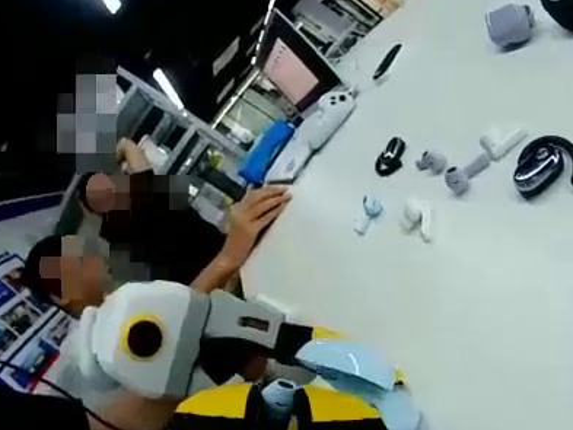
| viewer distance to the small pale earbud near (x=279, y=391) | 4.2in. |
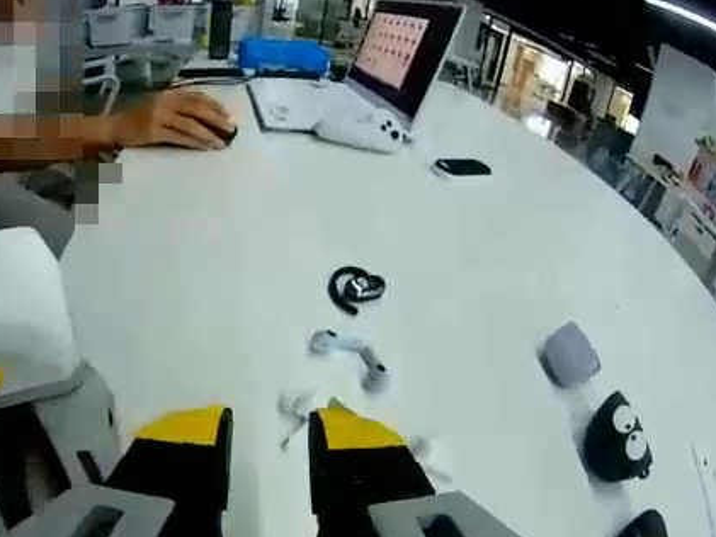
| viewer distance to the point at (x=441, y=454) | 7.4in. |
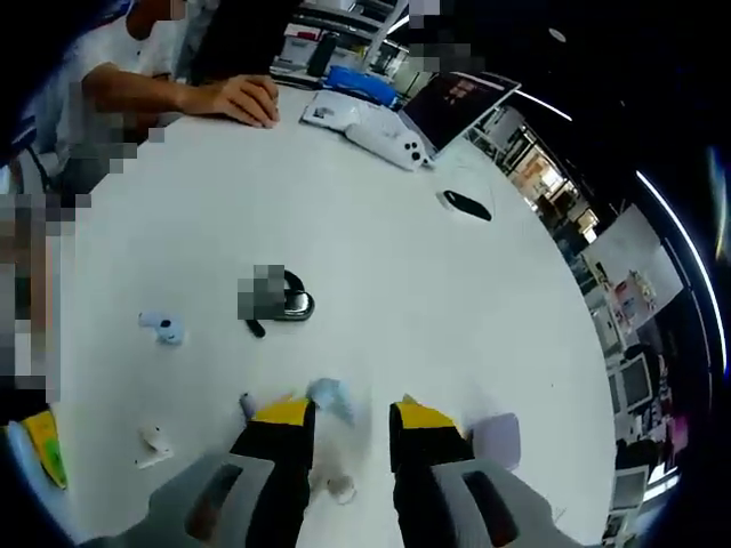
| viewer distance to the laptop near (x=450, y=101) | 14.6in. |
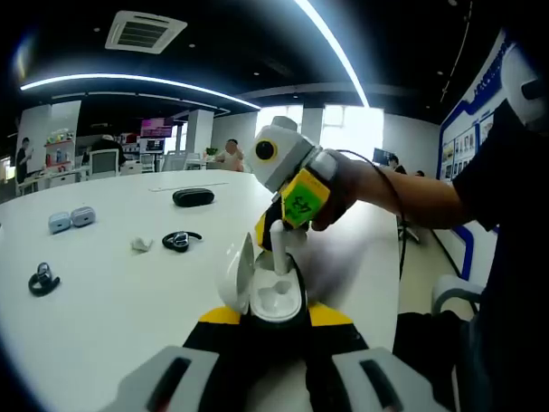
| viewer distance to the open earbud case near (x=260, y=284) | 3.7in. |
